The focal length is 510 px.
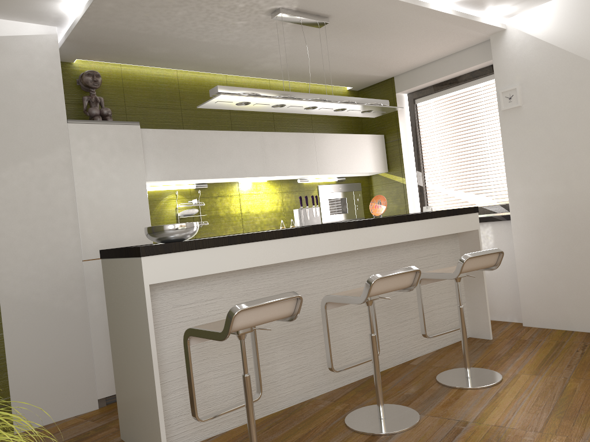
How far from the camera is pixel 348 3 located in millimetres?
3605

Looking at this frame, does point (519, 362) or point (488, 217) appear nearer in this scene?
point (519, 362)

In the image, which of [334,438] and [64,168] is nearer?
[334,438]

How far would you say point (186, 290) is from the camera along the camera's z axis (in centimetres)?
289

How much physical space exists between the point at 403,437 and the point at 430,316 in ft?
5.47

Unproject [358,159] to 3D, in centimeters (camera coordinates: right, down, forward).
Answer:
(69, -67, 560)

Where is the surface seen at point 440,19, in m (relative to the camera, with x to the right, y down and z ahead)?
(1.17, -1.63, 4.12)

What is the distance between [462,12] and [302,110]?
161cm

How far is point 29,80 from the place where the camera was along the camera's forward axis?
352 centimetres

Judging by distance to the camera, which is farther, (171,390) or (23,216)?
(23,216)

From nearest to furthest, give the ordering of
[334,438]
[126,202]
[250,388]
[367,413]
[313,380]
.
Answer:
[250,388], [334,438], [367,413], [313,380], [126,202]

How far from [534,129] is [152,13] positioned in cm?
323

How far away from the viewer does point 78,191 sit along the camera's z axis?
3668 millimetres

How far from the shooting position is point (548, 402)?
2.87m

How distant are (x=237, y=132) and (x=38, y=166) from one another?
1743mm

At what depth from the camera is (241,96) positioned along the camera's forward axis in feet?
10.5

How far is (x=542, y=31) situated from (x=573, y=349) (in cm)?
259

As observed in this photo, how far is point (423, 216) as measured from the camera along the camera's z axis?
3.88 meters

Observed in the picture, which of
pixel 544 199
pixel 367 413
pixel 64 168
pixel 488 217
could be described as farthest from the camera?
pixel 488 217

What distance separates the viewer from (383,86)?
585 centimetres

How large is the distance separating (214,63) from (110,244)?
1891 mm

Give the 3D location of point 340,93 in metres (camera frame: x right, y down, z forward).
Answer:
(0.54, -1.49, 5.97)

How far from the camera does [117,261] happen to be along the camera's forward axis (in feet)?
9.28
